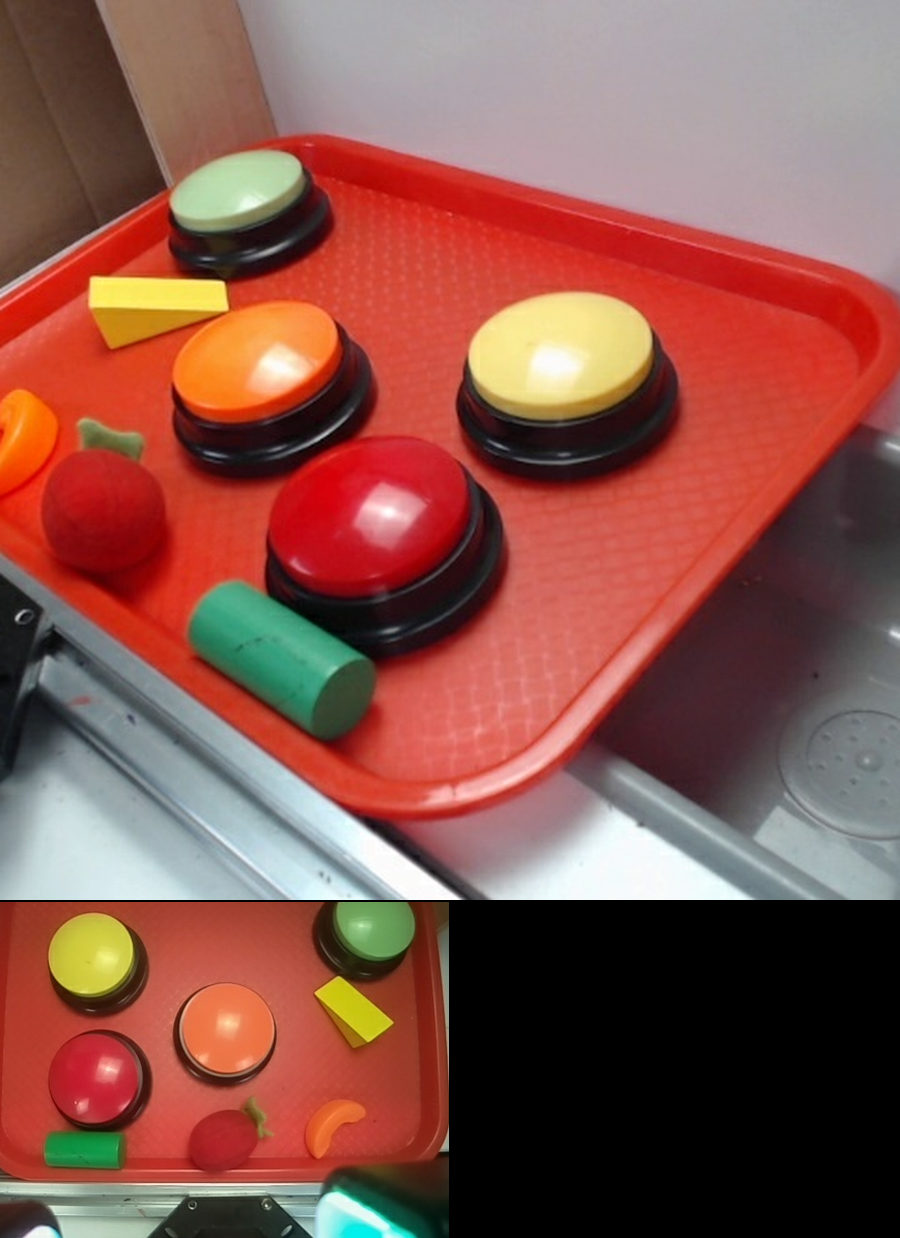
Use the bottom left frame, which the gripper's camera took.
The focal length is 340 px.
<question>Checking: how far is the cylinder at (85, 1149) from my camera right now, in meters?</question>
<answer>Approximately 0.264 m</answer>
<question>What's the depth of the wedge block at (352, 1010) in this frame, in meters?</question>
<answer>Approximately 0.284 m</answer>
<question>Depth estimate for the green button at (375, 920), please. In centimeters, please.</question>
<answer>Approximately 27.0 cm</answer>
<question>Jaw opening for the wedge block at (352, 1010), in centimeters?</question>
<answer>Approximately 3.5 cm</answer>
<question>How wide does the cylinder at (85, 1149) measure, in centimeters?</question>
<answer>Approximately 2.8 cm</answer>
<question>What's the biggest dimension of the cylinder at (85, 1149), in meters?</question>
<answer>Approximately 0.064 m</answer>
